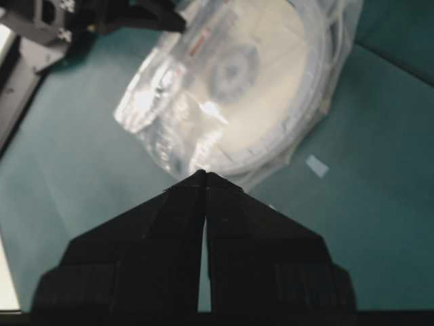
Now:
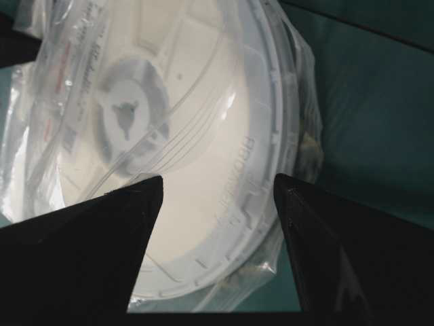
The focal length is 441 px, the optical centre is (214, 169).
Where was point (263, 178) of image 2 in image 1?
[299, 110]
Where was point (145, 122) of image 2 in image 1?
[242, 76]
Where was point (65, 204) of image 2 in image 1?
[172, 119]
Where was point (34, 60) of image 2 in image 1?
[181, 35]
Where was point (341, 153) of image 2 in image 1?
[341, 104]
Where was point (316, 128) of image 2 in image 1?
[332, 91]
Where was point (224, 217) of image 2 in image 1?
[271, 128]
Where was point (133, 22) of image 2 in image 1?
[253, 25]
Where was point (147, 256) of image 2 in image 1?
[218, 149]
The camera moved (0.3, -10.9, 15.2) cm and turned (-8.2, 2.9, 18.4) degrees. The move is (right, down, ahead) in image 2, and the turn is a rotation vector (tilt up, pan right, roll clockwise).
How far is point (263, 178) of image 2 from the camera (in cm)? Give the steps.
Match in image 1: (299, 110)
Lens distortion: small
Without the rotation = (299, 110) rotated by (8.2, -2.9, -18.4) degrees = (245, 25)
Disparity in y = 25 - 178 = -153 px
Pixels from centre = 25 - 169 = -144 px
Depth = (focal length · move down - pixels from centre · move ahead) / disparity = (441 · (-10.9) - (-144) · 15.2) / (-153) = (-4806.9 - (-2188.8)) / (-153) = -2618.1 / (-153) = 17.1 cm
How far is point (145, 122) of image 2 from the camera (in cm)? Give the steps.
Match in image 1: (242, 76)
Lens distortion: small
Without the rotation = (242, 76) rotated by (8.2, -2.9, -18.4) degrees = (178, 8)
Disparity in y = 8 - 122 = -114 px
Pixels from centre = 8 - 169 = -161 px
Depth = (focal length · move down - pixels from centre · move ahead) / disparity = (441 · (-10.9) - (-161) · 15.2) / (-114) = (-4806.9 - (-2447.2)) / (-114) = -2359.7 / (-114) = 20.7 cm
